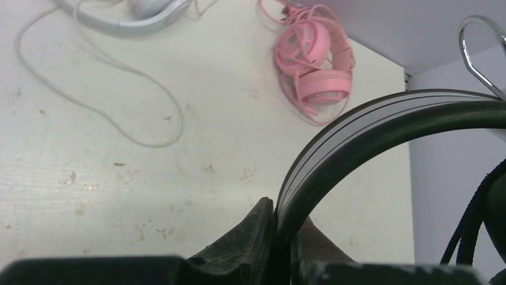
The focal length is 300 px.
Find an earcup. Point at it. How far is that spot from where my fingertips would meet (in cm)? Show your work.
Where the fingertips would meet: pixel (283, 205), depth: about 14.9 cm
Earcup: pixel (326, 83), depth: about 52.3 cm
Ahead = object depth - fingertip depth = 52.3 - 14.9 = 37.4 cm
Right of the fingertips: about 6.3 cm
Down from the fingertips: about -16.8 cm
Distance = sqrt(ahead^2 + right^2 + down^2) = sqrt(37.4^2 + 6.3^2 + (-16.8)^2) = 41.5 cm
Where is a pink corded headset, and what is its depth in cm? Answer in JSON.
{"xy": [314, 37], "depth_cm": 50.6}
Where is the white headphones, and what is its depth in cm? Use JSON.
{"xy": [156, 13], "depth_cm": 38.5}
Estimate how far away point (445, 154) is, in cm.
82.9
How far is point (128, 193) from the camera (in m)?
0.390
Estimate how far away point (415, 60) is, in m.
0.834
